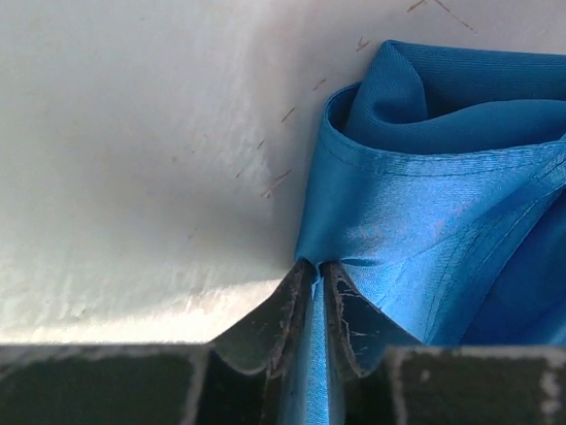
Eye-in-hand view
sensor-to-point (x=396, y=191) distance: 11.6 cm
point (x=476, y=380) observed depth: 3.1 cm
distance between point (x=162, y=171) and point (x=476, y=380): 8.7 cm
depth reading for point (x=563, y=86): 13.0 cm
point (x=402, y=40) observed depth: 12.1 cm
